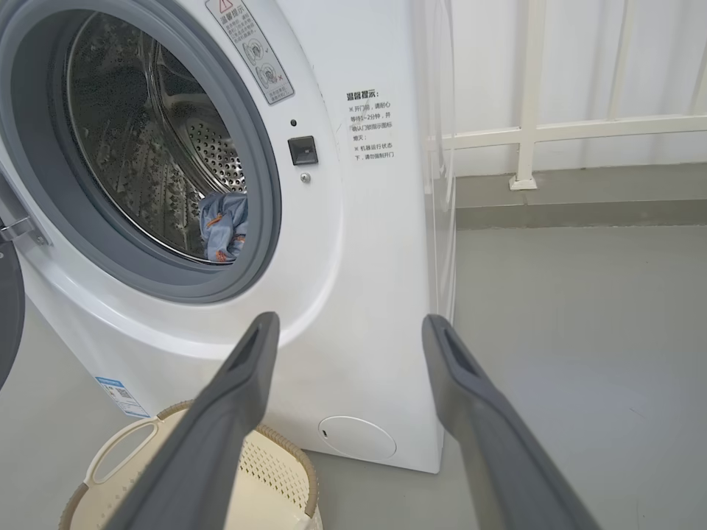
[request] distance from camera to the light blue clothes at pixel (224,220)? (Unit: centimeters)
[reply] Roughly 48.1 cm.
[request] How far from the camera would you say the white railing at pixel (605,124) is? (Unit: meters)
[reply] The camera is 0.926 m from the white railing at pixel (605,124).
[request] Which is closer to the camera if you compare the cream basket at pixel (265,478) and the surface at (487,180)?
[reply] It's the cream basket at pixel (265,478).
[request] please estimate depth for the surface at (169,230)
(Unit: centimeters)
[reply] I'd say 52.3 cm.
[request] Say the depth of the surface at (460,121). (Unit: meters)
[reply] I'd say 1.022 m.
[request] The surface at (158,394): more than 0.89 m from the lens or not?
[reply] no
